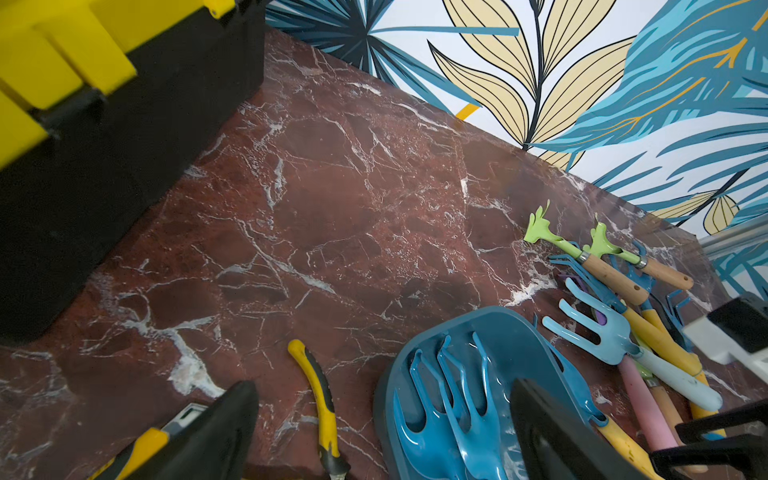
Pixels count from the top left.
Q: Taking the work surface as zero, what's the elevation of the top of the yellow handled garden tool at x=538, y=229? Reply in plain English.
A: Its top is 2.1 inches up.
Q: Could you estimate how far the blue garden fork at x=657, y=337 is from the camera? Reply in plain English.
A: 14.1 inches from the camera.
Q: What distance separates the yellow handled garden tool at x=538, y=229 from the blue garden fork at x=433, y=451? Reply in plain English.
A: Around 12.8 inches, point to point.
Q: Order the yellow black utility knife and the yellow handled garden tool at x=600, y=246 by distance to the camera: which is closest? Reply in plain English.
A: The closer one is the yellow black utility knife.
